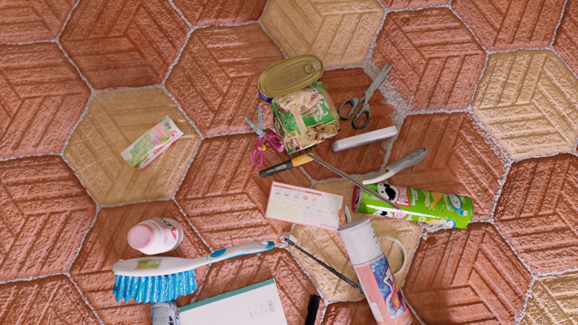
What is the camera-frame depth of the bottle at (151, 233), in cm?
75.7
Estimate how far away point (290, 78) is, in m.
0.868
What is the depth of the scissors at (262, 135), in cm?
86.1
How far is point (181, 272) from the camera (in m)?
0.772
